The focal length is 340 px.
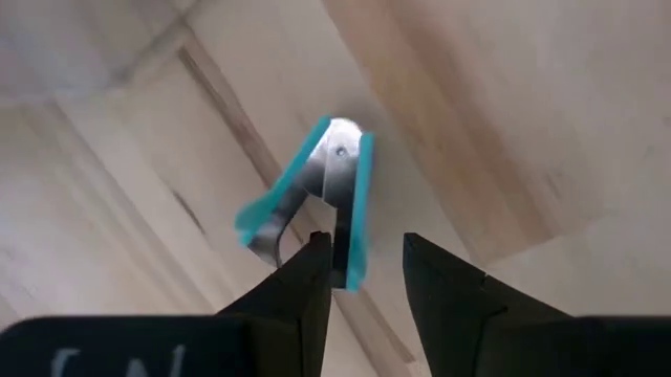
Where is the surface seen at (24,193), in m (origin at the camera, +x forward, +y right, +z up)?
(0.159, -0.148, 0.000)

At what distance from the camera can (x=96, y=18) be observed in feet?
0.412

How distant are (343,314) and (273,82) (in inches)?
3.73

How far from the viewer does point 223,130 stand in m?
0.128

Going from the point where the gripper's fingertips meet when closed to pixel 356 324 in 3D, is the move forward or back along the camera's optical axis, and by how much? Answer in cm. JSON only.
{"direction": "forward", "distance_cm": 3.0}

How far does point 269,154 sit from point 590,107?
0.105m

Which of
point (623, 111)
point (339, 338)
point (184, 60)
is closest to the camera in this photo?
point (623, 111)

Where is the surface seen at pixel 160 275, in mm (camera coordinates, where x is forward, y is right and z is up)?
(154, -81, -38)

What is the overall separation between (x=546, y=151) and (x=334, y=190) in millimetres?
68

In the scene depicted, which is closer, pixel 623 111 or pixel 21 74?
pixel 623 111

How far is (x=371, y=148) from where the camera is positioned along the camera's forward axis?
0.357 ft

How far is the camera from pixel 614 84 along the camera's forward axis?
9.8 centimetres

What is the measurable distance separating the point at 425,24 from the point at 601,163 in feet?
0.229

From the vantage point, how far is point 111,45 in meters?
0.128

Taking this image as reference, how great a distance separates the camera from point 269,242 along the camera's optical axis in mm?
116

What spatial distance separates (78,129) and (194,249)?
7.0cm

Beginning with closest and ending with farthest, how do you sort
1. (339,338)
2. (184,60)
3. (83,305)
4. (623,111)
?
(623,111)
(184,60)
(339,338)
(83,305)

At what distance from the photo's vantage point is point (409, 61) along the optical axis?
0.352 ft

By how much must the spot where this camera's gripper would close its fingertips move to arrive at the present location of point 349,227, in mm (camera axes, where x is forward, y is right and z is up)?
(1, -6, 7)

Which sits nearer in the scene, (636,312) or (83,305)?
(636,312)

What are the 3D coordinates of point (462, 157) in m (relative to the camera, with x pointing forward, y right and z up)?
(0.112, 0.041, 0.011)

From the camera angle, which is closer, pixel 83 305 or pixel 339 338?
pixel 339 338

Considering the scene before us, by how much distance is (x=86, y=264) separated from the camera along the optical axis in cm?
16.3

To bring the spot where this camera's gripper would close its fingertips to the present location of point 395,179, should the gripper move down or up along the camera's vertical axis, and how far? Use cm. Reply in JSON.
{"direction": "up", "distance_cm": 2.3}

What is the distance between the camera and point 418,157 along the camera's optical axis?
0.377 ft

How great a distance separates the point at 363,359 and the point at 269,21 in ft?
0.448

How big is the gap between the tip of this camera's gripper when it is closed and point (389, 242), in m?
0.019
